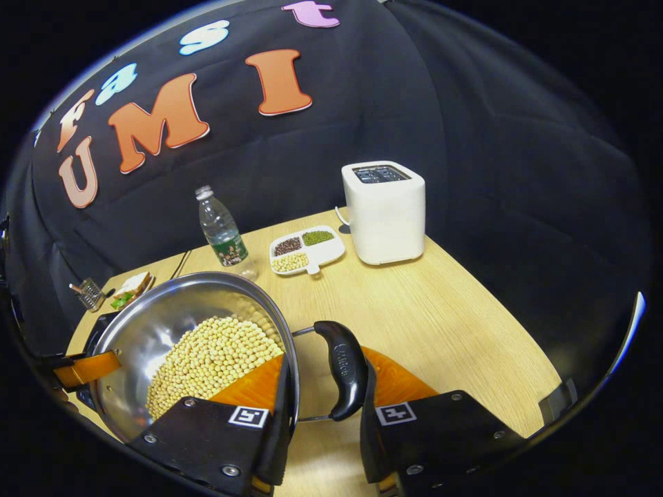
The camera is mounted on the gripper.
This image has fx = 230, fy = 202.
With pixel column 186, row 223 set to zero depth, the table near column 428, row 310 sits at -33 cm.
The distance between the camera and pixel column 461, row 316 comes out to 27 cm.
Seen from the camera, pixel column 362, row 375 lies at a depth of 10 cm.
